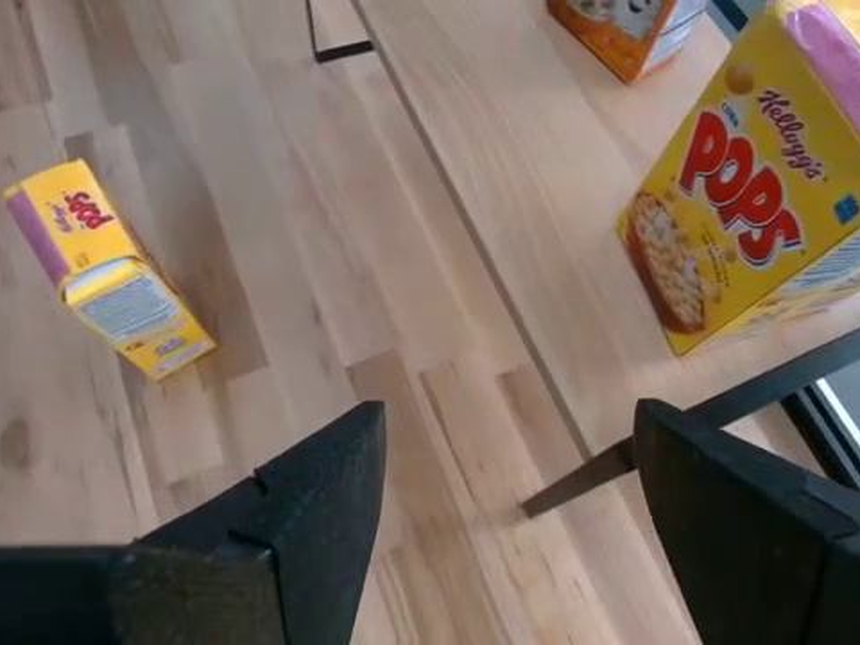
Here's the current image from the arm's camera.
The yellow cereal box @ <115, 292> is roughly 4.0 centimeters across.
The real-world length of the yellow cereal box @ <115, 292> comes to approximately 13.3 centimeters.
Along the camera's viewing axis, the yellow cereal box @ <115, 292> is 27.5 centimeters out.
